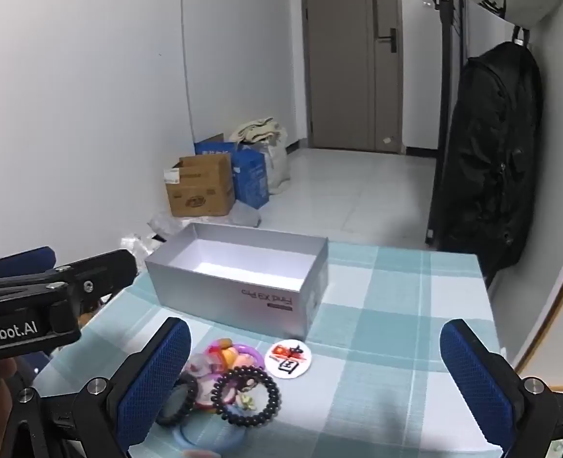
Q1. Need the closer of the spot at 259,450 and the spot at 360,135 to the camera.
A1. The spot at 259,450.

Q2. I want to know how far the spot at 361,263 is from the camera. I need it in cm. Round it. Write numbers in words.
A2. Thirty-six centimetres.

Q3. Camera-to-spot at 443,429 range? I need it in cm. Round it. Write numbers in words.
A3. Sixteen centimetres.

Q4. How far is the spot at 343,232 from where the picture was taken? I need it in cm. Round it. Write numbers in words.
A4. One hundred twenty-one centimetres.

Q5. What's the spatial distance between the spot at 361,263 and the spot at 443,429? I need it in cm. Round it. Write numbers in words.
A5. Twenty-three centimetres.

Q6. What's the spatial distance between the spot at 259,450 and the spot at 343,232? I need it in cm. Round it. Write numbers in words.
A6. One hundred eight centimetres.

